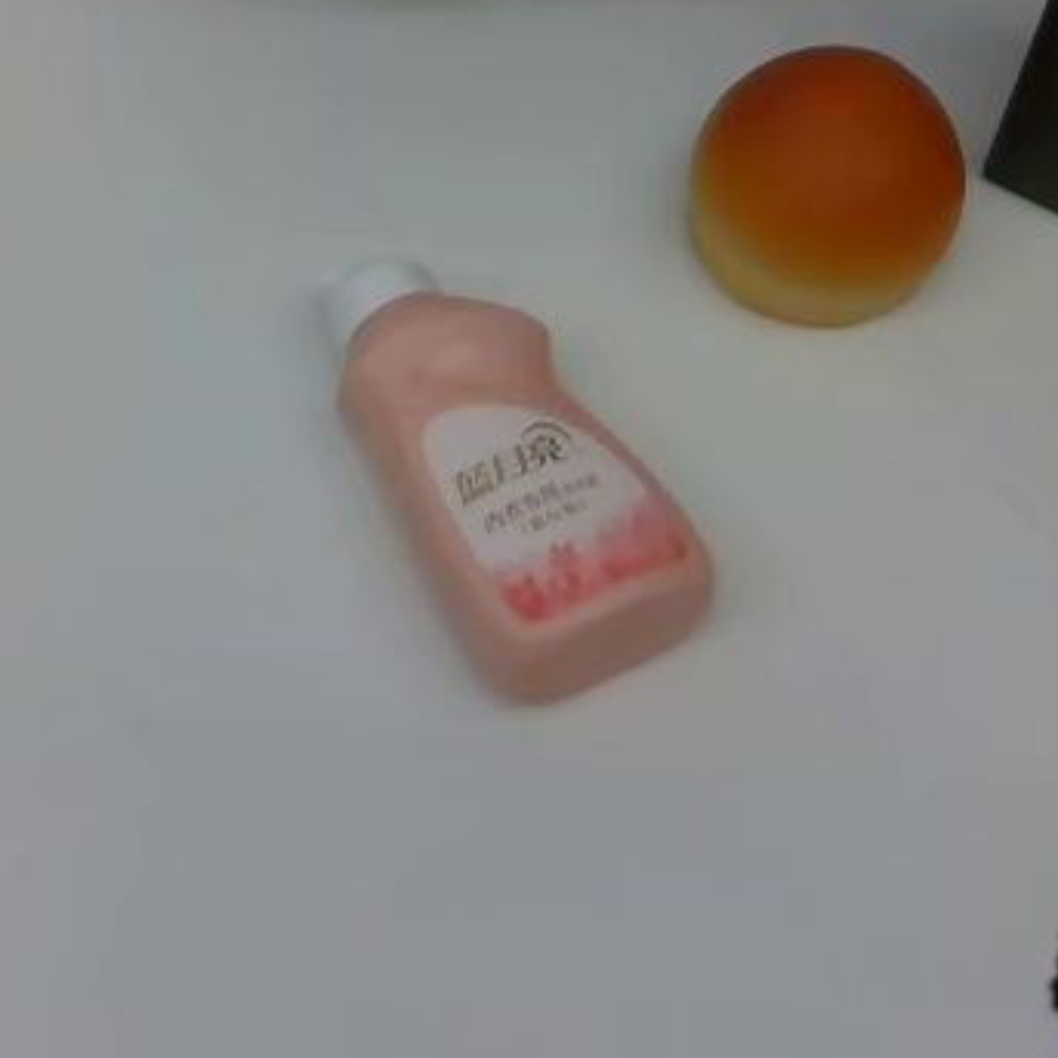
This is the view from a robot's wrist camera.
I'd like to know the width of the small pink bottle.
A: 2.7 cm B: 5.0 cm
B: 5.0 cm
